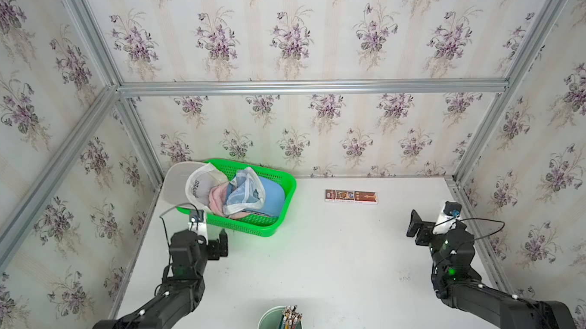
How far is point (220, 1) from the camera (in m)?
0.82
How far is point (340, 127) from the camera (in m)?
1.11
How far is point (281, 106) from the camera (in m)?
1.05
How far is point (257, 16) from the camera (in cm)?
84.5
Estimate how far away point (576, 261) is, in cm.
78.9
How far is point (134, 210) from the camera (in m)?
1.09
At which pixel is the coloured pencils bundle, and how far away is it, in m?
(291, 318), 0.698 m
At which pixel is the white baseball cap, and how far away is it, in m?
(187, 185), 1.058 m
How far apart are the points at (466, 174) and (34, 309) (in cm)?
139.2
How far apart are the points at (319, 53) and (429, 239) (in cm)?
61.2
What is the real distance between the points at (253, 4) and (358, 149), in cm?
58.9
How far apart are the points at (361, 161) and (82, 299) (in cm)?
100.0
